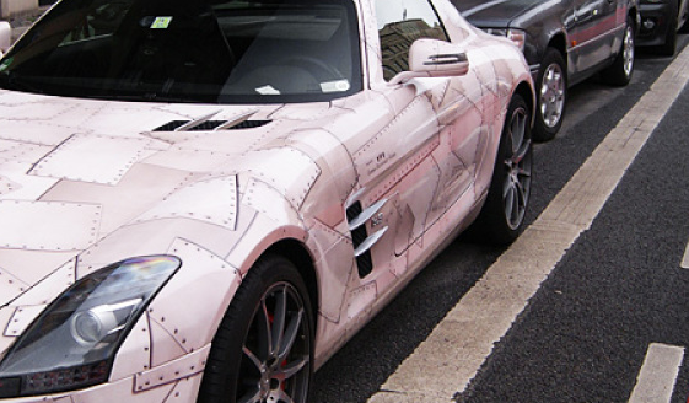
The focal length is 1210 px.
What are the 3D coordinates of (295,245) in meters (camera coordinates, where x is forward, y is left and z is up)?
(3.46, 0.14, -0.12)

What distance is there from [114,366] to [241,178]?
2.72 ft

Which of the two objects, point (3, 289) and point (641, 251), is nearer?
point (3, 289)

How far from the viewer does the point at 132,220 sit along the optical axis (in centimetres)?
313

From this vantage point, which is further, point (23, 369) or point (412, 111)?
point (412, 111)

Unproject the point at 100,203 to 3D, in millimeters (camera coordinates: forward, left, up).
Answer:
(3239, 660, -5)

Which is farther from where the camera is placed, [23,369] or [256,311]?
[256,311]

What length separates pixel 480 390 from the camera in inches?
171

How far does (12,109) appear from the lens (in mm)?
4181

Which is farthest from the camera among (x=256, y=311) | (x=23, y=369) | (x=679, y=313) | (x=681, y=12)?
(x=681, y=12)

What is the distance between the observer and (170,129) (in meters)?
3.89

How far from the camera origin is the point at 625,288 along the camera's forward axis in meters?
5.60

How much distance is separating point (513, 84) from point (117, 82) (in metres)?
2.35

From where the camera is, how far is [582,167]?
8.22m

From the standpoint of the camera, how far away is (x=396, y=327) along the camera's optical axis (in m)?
5.00

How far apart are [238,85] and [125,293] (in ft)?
5.26

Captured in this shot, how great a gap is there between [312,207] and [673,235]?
3513mm

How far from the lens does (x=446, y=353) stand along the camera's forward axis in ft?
15.5

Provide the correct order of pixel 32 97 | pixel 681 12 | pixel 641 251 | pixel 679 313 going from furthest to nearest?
pixel 681 12, pixel 641 251, pixel 679 313, pixel 32 97

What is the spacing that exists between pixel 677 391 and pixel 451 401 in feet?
2.75

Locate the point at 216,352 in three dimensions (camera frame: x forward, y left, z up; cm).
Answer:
(300, 32, -37)

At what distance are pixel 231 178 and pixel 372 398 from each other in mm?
1202

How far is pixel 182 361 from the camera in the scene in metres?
2.87
